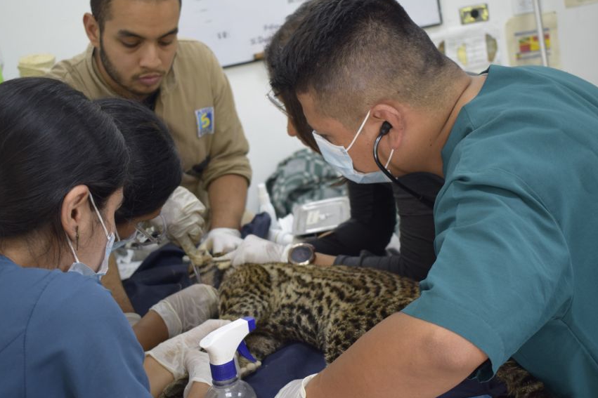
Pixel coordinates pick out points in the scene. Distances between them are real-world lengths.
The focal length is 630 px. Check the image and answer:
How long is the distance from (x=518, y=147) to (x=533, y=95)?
21 cm

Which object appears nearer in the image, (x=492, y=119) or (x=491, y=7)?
(x=492, y=119)

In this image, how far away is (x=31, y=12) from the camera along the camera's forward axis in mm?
4136

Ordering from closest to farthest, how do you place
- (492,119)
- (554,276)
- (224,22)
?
(554,276) < (492,119) < (224,22)

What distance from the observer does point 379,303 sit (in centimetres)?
180

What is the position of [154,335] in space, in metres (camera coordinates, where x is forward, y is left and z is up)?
(2.05, 0.47, -0.44)

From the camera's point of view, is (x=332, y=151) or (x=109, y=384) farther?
(x=332, y=151)

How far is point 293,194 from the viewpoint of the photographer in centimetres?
401

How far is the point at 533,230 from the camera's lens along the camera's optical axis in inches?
40.0

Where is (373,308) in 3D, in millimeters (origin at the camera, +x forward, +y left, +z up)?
(1798, -212, -312)

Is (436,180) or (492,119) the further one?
(436,180)

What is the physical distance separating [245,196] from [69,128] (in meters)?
1.90

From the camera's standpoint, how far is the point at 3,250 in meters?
1.20

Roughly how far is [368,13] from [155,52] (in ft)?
4.26

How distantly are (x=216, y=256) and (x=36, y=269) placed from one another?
4.77 feet

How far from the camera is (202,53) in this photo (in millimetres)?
3104

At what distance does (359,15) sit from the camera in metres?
1.48

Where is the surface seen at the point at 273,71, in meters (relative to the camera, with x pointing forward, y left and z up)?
(2.00, 0.08, 0.40)

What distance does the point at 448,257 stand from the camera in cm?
101

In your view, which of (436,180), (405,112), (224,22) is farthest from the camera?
(224,22)

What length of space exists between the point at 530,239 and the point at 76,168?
81 centimetres

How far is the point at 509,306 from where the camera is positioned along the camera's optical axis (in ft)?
3.18

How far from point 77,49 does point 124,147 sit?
319cm
